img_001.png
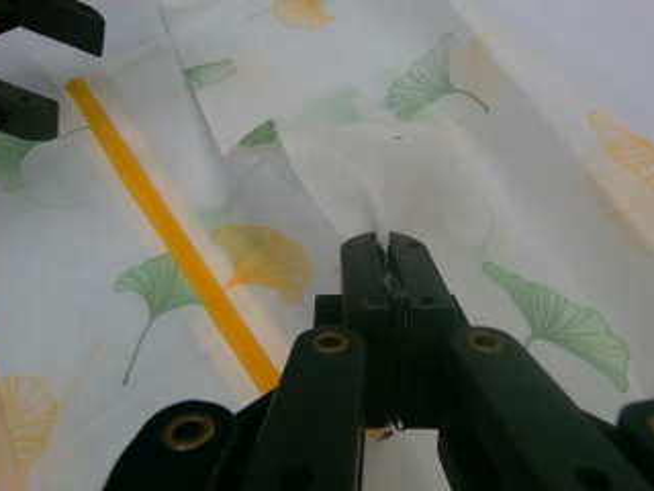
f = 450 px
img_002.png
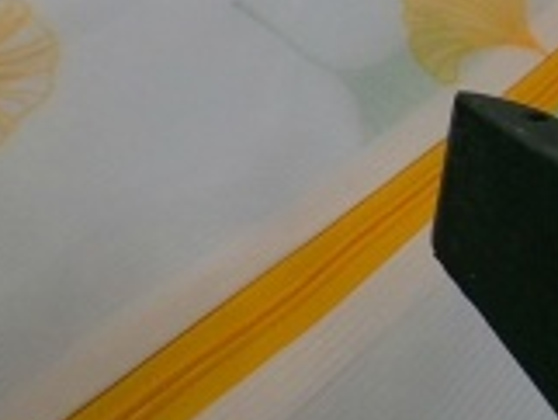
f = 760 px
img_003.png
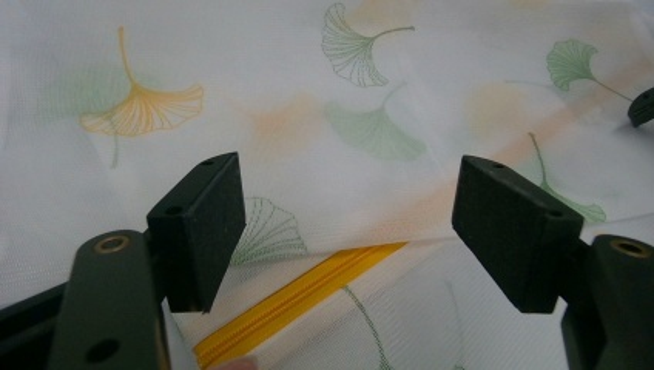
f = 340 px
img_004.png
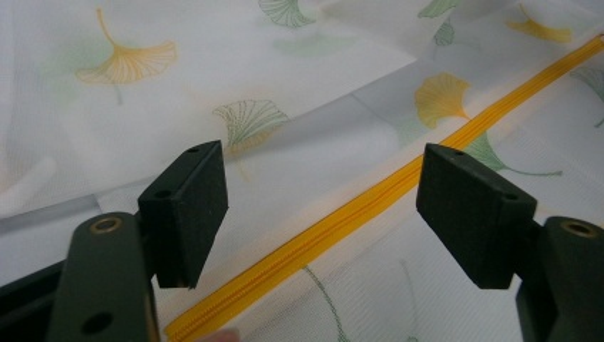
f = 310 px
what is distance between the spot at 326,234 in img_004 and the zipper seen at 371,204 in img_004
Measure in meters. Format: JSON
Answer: {"estimate_m": 0.027}
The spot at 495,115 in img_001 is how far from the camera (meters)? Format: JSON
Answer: {"estimate_m": 0.226}
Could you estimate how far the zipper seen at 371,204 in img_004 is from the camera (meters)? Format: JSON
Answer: {"estimate_m": 0.147}
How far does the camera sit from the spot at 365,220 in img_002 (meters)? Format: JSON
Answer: {"estimate_m": 0.152}
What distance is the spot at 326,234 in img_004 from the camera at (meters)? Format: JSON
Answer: {"estimate_m": 0.136}
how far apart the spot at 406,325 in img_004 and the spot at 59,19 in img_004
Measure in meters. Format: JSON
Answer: {"estimate_m": 0.262}
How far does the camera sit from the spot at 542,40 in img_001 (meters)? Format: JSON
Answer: {"estimate_m": 0.248}
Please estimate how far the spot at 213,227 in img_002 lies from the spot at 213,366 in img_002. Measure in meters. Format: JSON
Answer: {"estimate_m": 0.026}
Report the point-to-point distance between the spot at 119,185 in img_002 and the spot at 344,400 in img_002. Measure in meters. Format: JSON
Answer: {"estimate_m": 0.056}
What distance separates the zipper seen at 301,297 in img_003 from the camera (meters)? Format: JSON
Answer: {"estimate_m": 0.124}
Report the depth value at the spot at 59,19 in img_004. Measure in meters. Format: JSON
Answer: {"estimate_m": 0.196}
